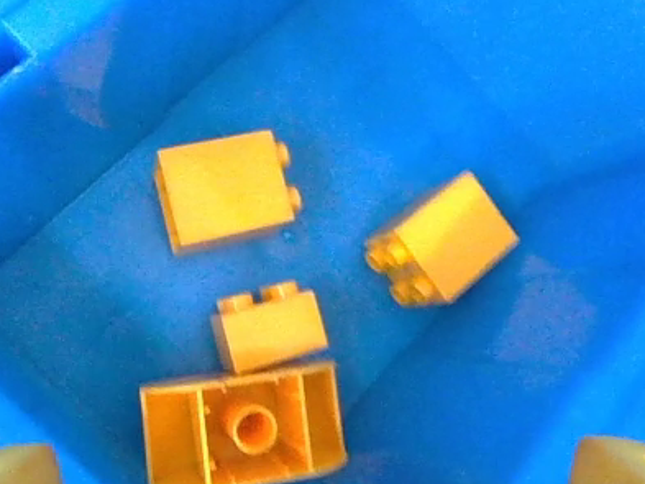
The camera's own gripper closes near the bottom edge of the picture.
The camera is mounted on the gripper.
Expressed in the hand's own frame, the displacement to the blue bin seen at 517,12 is 0.076 m to the right, 0.044 m up and 0.178 m forward.
Along the tool axis, the orange-yellow lego seen at 222,435 sits beyond the tool tip by 0.081 m.
The sideways correction needed to align the end effector with the orange-yellow lego seen at 222,435 is 0.028 m to the left.
